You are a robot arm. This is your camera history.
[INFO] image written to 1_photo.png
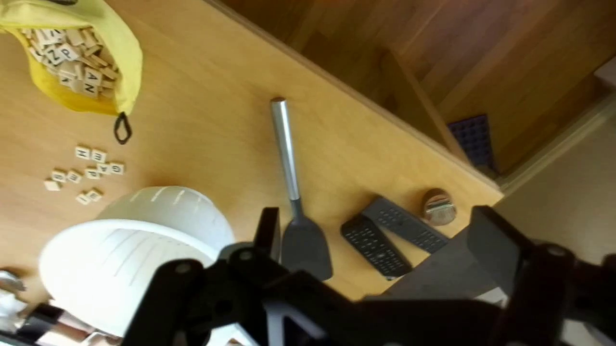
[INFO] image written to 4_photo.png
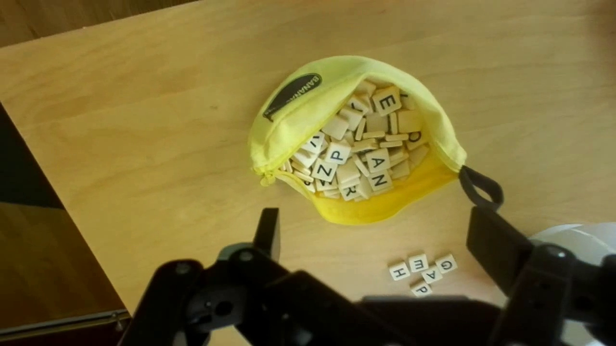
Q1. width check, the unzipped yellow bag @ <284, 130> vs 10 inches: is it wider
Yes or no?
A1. No

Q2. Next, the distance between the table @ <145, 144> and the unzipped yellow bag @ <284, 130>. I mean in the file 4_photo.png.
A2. I'd say 5.5 inches.

